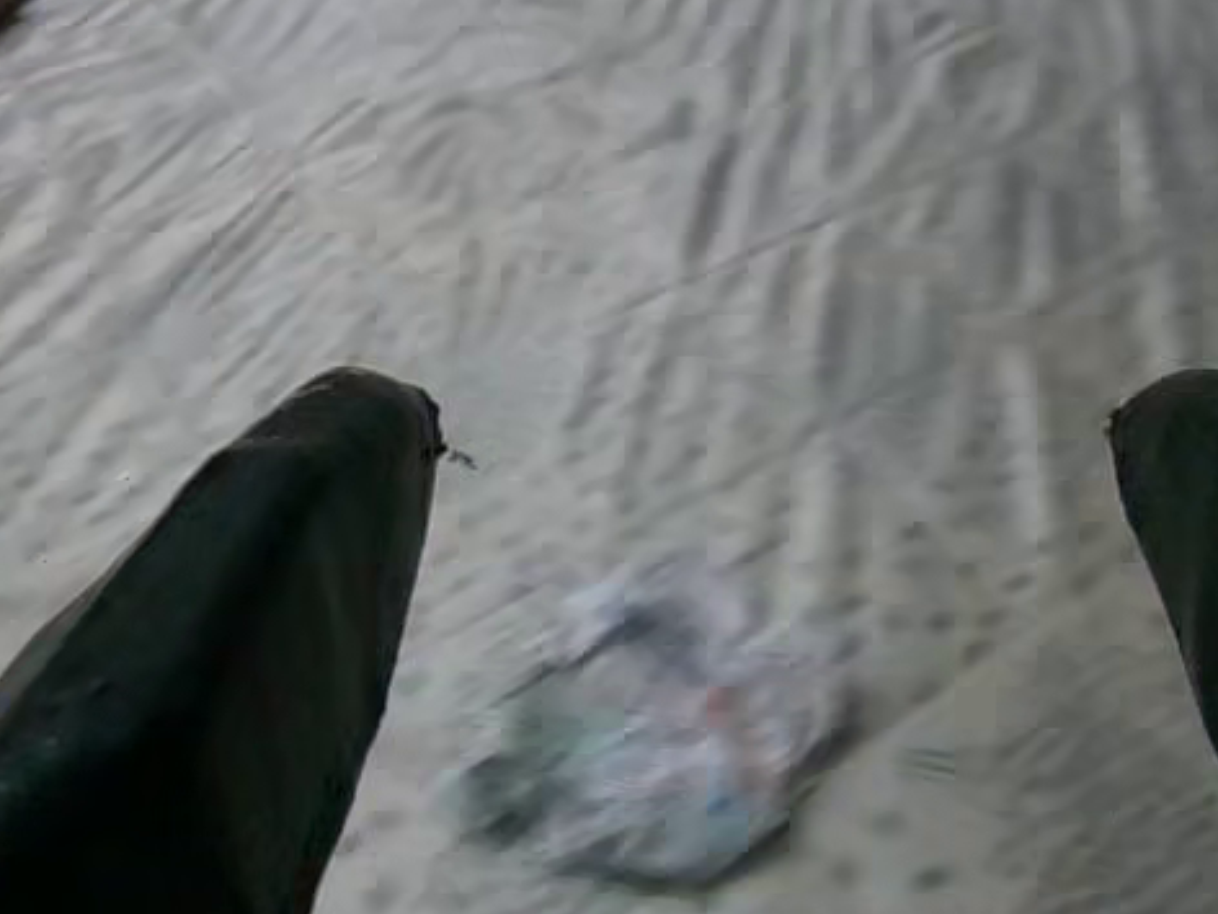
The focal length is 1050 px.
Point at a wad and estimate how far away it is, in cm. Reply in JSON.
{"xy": [654, 731], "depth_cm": 27.3}
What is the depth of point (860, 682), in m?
0.307
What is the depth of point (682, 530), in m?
0.347
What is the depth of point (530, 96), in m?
0.555
